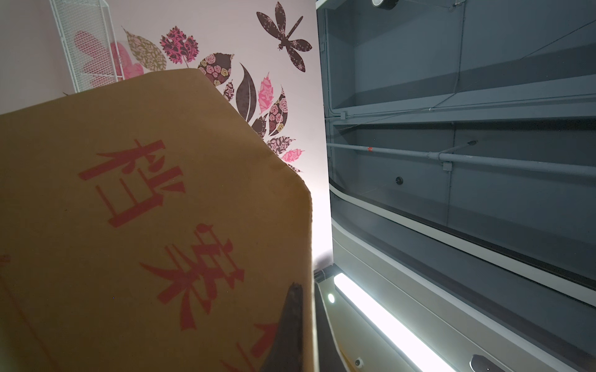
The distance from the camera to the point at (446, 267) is 2.20 m.
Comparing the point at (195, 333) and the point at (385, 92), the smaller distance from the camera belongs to the point at (195, 333).
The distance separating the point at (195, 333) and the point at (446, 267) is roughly 2.74 m.
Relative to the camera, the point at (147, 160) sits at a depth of 0.13 m.
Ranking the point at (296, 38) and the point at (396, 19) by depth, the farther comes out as the point at (396, 19).
